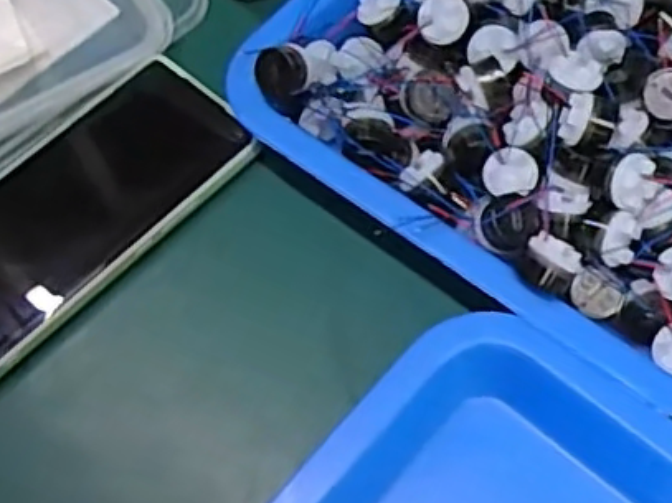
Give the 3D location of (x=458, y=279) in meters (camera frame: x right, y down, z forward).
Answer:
(0.047, 0.011, 0.351)

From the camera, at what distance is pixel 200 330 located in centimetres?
38.5

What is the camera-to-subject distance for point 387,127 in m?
0.383

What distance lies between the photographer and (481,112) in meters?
0.362

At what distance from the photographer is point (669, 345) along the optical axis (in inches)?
13.39

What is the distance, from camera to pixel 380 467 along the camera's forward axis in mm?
334

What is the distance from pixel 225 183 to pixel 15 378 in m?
0.117

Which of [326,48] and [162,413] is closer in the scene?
[162,413]

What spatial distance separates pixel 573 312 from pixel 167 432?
16.4 centimetres

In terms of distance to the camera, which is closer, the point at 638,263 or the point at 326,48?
the point at 638,263

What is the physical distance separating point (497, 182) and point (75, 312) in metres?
0.179

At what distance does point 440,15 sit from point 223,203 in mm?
123

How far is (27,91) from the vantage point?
427mm

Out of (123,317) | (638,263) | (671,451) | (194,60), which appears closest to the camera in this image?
(671,451)

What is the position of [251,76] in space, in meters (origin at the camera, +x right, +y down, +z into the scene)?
(-0.035, -0.075, 0.397)

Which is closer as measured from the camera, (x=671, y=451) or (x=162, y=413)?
(x=671, y=451)

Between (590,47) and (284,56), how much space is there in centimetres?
12.8

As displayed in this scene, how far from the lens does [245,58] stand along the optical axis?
0.401 m

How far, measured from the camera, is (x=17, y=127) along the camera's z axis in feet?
1.358

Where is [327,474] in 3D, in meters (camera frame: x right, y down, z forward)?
(-0.003, 0.077, 0.320)

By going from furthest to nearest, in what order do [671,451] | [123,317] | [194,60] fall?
[194,60] > [123,317] > [671,451]

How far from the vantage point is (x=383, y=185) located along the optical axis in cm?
38.1

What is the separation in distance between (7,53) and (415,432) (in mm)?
254
